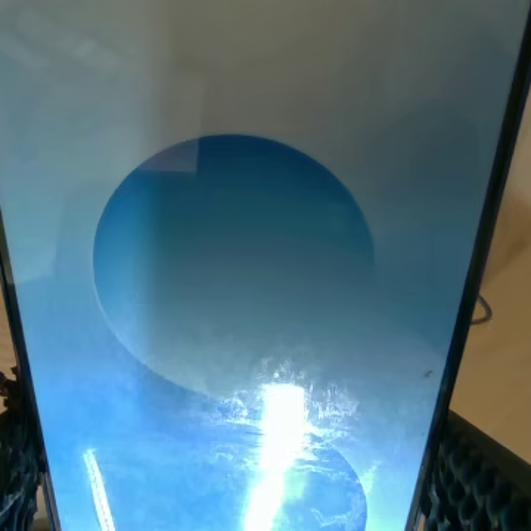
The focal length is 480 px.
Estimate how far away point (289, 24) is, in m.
0.061
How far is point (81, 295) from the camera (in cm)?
7.6
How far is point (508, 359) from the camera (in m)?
0.777
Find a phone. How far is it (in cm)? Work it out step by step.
Location: (244, 149)
Opposite edges: (0, 265), (483, 265)
Span in pixels = 483 - 0 = 483 px
True span ≈ 7.4 cm
Depth = focal length · true span / span in pixels = 480 · 7.4 / 483 = 7.4 cm
